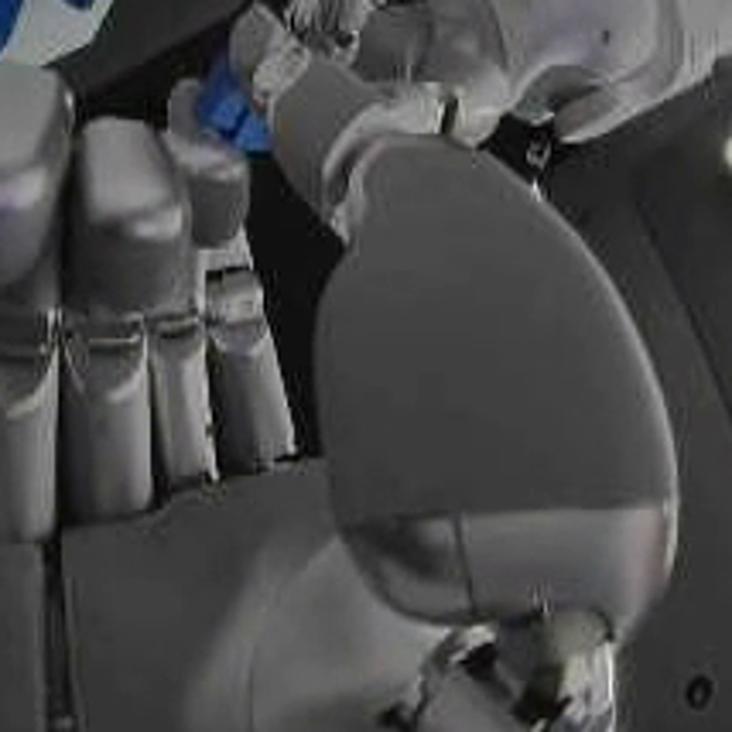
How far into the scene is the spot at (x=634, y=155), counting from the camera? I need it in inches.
about 110.9 in
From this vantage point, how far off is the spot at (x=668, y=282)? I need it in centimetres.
about 241.3 cm
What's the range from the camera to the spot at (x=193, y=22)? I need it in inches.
about 19.5 in
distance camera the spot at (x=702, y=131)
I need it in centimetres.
about 243.4 cm
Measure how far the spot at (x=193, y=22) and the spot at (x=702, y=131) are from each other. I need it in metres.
about 3.207 m
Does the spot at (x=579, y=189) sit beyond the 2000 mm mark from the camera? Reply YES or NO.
YES
